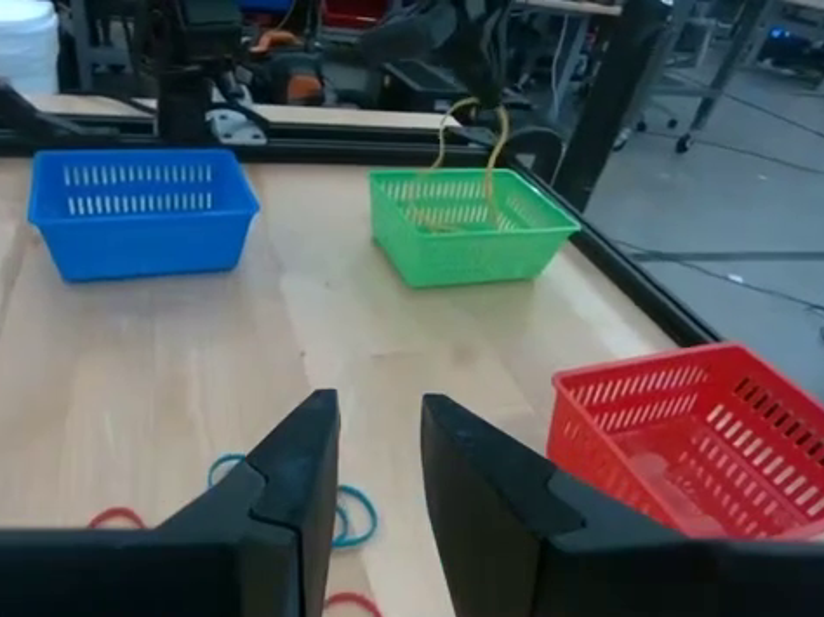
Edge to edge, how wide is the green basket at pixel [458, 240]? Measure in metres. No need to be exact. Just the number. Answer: 0.17
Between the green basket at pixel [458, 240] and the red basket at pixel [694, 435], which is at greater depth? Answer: green basket
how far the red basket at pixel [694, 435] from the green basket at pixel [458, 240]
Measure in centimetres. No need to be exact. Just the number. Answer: 20
